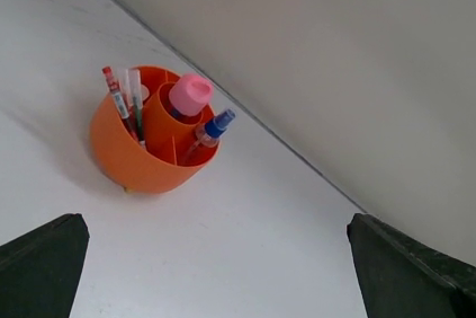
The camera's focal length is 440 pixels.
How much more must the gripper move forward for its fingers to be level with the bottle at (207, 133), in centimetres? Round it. 29
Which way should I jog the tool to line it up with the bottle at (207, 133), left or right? left
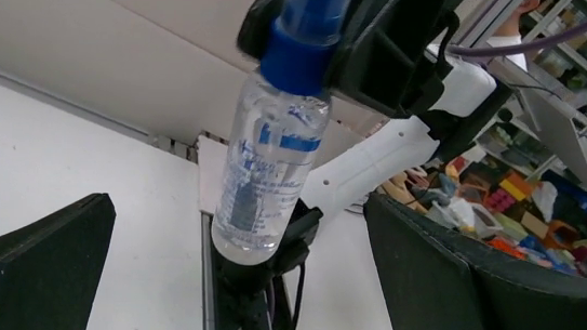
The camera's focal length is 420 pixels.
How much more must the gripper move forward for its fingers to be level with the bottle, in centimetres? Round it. 1
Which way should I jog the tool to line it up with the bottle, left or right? right
